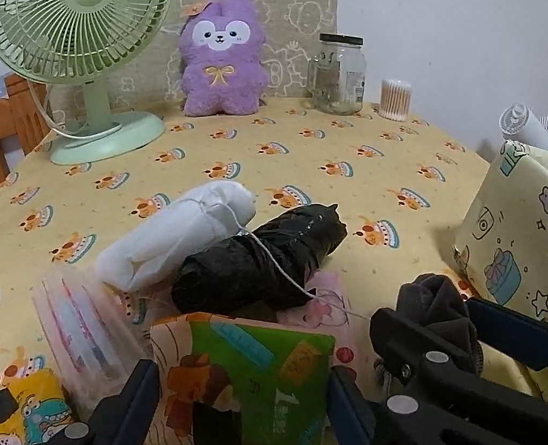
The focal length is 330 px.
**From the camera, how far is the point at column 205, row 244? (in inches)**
about 6.3 inches

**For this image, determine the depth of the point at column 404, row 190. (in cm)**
about 31.0 centimeters

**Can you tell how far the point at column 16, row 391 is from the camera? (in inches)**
about 3.8 inches

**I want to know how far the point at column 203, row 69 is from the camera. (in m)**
about 0.467 meters

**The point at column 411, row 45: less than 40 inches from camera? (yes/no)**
yes

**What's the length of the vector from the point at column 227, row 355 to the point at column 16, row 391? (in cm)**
about 9.8 centimeters

